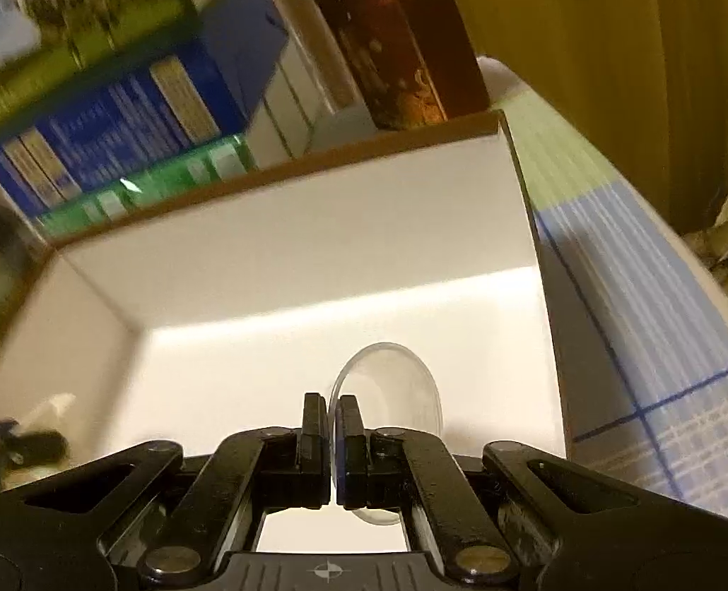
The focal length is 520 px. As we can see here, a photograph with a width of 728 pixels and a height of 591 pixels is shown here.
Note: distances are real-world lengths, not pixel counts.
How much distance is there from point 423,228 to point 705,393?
0.193 meters

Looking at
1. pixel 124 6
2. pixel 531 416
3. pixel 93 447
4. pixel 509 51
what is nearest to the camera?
pixel 531 416

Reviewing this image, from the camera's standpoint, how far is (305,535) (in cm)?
26.1

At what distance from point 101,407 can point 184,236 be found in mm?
164

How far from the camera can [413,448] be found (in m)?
0.091

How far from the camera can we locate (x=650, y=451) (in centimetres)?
23.1

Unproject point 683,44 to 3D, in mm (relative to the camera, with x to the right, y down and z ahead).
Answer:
(459, -348, 588)

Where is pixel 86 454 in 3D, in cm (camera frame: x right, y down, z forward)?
(-21.2, 12.5, 35.6)

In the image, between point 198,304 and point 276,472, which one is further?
point 198,304

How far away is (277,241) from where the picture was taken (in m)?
0.339

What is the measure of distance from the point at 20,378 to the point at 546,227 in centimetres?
38.8

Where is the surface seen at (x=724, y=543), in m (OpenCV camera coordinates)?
(0.049, 0.033, 0.053)

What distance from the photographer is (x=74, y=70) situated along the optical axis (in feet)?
1.165

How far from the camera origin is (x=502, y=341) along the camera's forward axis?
30.8 centimetres

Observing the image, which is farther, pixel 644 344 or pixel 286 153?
pixel 286 153

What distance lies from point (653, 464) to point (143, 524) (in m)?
0.242

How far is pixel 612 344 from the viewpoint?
27.9 centimetres

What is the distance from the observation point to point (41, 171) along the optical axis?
17.07 inches

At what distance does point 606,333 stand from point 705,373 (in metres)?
0.066

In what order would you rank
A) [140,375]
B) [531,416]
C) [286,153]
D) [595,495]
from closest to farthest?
[595,495], [531,416], [140,375], [286,153]

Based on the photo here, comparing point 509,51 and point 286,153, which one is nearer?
point 286,153

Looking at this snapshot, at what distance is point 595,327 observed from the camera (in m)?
0.291

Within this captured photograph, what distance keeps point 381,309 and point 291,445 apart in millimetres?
263
